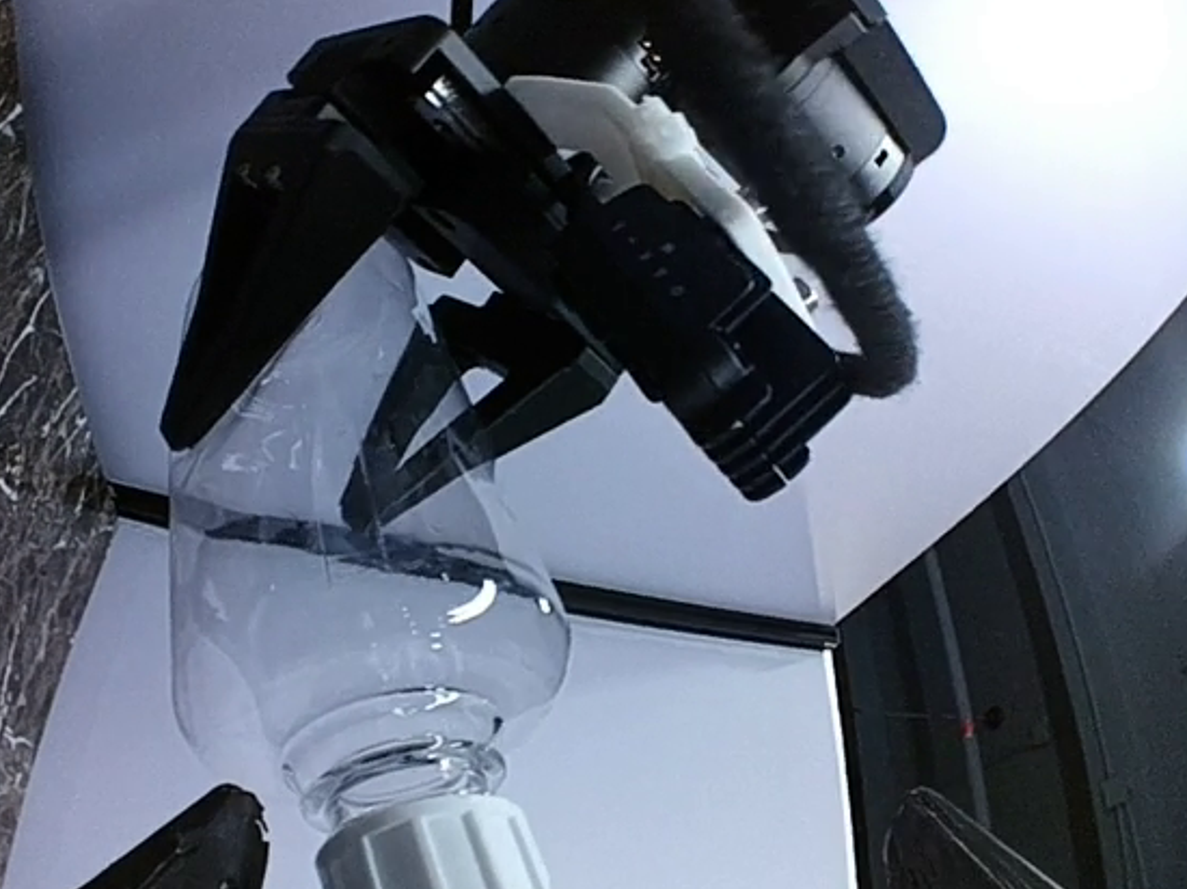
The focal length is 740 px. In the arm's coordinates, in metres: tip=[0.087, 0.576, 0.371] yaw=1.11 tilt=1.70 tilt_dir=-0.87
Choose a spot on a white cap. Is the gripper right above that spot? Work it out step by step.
White cap: pixel (437, 883)
Spot straight below the gripper: (389, 822)
Offset right in the image ≈ 0.006 m
Offset up in the image ≈ 0.008 m (measured parallel to the ground, though from here the point appears below the landing spot)
Image right, in the arm's axes = (cos(yaw), sin(yaw)) = (cos(1.11), sin(1.11)) = (0.445, 0.896)
Image up, in the arm's axes = (-sin(yaw), cos(yaw)) = (-0.896, 0.445)
Move = offset right × image right + offset up × image up = 0.006 × (0.445, 0.896) + 0.008 × (-0.896, 0.445) = (-0.004, 0.009) m
Target = tip + move = (0.087, 0.576) + (-0.004, 0.009) = (0.083, 0.585) m
Length of the move = √((-0.004)² + 0.009²) = 0.010 m
Lined up (within 0.02 m)? 0.010 < 0.02, so yes
